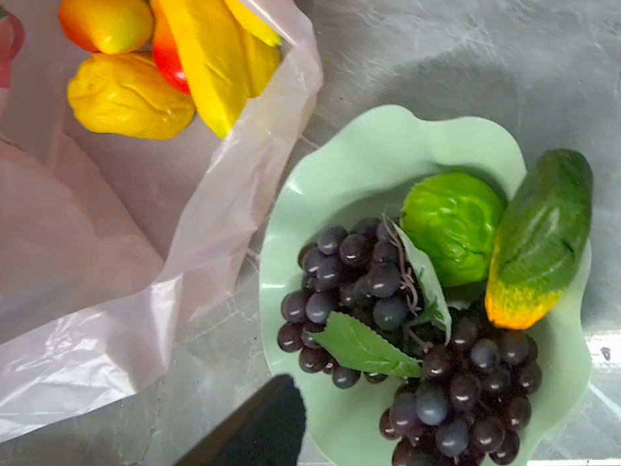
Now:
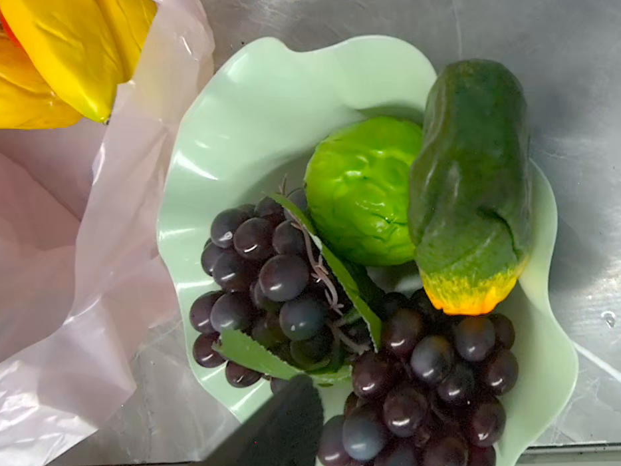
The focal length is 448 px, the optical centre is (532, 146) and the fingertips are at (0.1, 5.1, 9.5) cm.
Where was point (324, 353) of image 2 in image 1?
[399, 345]
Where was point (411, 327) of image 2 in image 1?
[471, 331]
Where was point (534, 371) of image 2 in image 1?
[554, 380]
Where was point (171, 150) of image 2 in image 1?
[282, 172]
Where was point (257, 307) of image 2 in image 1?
[342, 304]
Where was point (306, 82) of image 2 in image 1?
[412, 140]
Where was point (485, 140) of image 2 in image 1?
[575, 198]
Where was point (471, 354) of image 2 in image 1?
[510, 358]
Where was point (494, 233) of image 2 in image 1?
[565, 258]
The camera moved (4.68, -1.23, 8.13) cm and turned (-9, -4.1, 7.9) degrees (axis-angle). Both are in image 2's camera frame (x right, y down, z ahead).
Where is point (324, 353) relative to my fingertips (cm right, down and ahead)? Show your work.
In image 1: (399, 345)
Lens distortion: small
With the camera's turn undone = (399, 345) rotated by (9, 4.1, -7.9) degrees = (461, 276)
Disparity in x = 461 − 324 = 137 px
Pixels from centre = 461 − 532 = -71 px
Depth = (focal length × move right − pixels from centre × move ahead) ÷ disparity = (448 × 4.68 − (-71) × 8.13) ÷ 137 = (2096.64 − (-577.23)) ÷ 137 = 2673.87 ÷ 137 = 19.5 cm
Right of the camera ≈ -9.1 cm
Down from the camera ≈ 8.5 cm
Offset = (right, down, depth) − fingertips = (-9.1, 8.5, 19.5) − (0.1, 5.1, 9.5) = (-9.2, 3.4, 10.0) cm
Between the fingers? no
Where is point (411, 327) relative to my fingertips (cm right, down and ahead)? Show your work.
In image 1: (471, 331)
Lens distortion: small
With the camera's turn undone = (471, 331) rotated by (9, 4.1, -7.9) degrees = (525, 256)
Disparity in x = 525 − 411 = 114 px
Pixels from centre = 525 − 532 = -7 px
Depth = (focal length × move right − pixels from centre × move ahead) ÷ disparity = (448 × 4.68 − (-7) × 8.13) ÷ 114 = (2096.64 − (-56.91)) ÷ 114 = 2153.55 ÷ 114 = 18.9 cm
Right of the camera ≈ -5.1 cm
Down from the camera ≈ 7.1 cm
Offset = (right, down, depth) − fingertips = (-5.1, 7.1, 18.9) − (0.1, 5.1, 9.5) = (-5.2, 2.0, 9.4) cm
Between the fingers? no
